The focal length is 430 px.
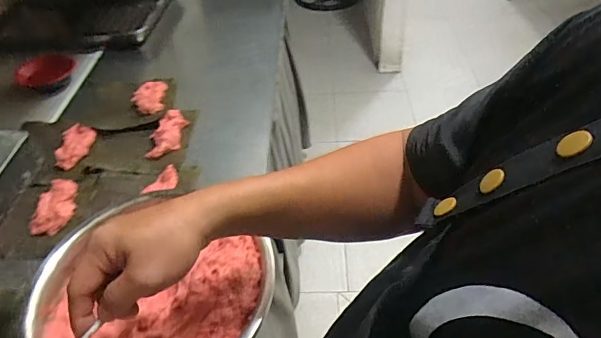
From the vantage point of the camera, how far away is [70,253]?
54.0cm

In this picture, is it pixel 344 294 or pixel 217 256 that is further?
pixel 344 294

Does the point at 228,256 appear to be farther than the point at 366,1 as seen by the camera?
No

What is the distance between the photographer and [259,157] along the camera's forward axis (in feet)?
3.220

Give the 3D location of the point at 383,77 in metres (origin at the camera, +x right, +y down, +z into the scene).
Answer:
(0.469, -0.519, 2.432)

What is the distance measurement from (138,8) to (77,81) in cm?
44.3

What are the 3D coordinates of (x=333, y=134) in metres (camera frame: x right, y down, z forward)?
(0.174, -0.178, 2.231)

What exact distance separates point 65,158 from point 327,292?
99.4 cm

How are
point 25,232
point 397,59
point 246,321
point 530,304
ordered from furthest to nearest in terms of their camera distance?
point 397,59
point 25,232
point 246,321
point 530,304

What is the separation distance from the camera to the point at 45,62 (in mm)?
1025

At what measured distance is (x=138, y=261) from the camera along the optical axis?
0.341 meters

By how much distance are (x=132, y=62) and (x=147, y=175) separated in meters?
0.702

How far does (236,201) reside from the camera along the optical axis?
37.8cm

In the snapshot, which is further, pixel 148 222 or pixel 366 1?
pixel 366 1

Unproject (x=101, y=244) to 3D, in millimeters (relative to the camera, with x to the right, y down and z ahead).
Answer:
(-160, 61, 346)

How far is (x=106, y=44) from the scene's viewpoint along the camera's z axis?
1223 millimetres

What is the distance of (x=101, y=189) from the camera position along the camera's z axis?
793 mm

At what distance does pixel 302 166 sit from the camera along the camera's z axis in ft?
1.382

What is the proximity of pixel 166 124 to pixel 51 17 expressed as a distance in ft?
2.874

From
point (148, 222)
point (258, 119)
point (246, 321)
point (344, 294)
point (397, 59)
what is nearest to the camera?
point (148, 222)

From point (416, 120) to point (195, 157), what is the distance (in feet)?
7.135

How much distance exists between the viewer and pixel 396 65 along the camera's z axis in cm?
248.2

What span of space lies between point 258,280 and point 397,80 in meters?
2.212
